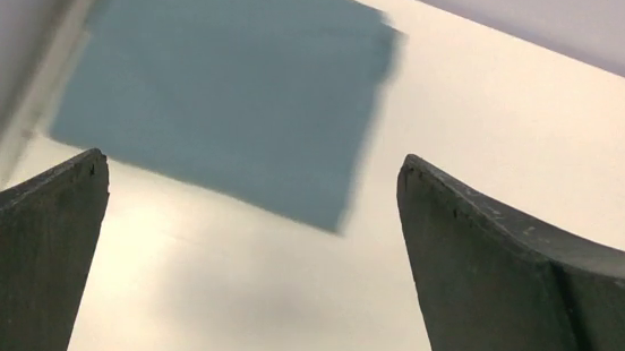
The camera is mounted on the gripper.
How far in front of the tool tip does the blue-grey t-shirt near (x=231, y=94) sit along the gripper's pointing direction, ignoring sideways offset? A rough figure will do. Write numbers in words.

Twenty-three centimetres

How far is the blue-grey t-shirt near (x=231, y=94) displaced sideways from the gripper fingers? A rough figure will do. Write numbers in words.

Four centimetres left

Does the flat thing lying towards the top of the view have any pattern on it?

No, it looks plain

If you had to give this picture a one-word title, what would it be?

Fabric

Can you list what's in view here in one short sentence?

There is a flat blue-grey piece of cloth on a pale surface, with two dark gripper fingers at the sides.

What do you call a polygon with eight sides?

An octagon

